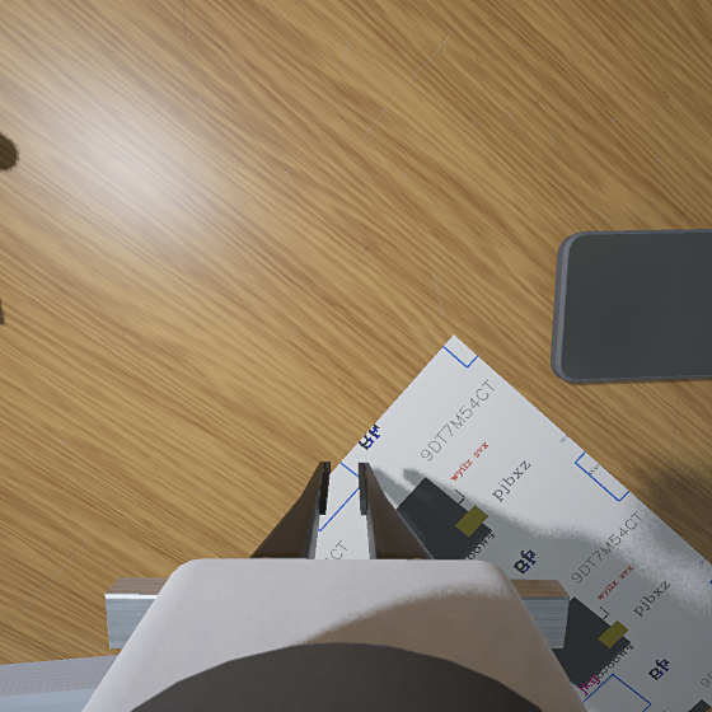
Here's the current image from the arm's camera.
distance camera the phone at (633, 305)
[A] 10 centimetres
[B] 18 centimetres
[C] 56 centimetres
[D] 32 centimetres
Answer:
B
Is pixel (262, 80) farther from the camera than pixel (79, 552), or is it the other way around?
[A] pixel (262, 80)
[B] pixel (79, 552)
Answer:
B
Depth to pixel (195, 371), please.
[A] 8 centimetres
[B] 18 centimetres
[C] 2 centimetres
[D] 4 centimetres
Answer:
B
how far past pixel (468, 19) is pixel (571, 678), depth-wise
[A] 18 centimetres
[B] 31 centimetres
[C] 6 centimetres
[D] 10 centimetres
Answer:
C
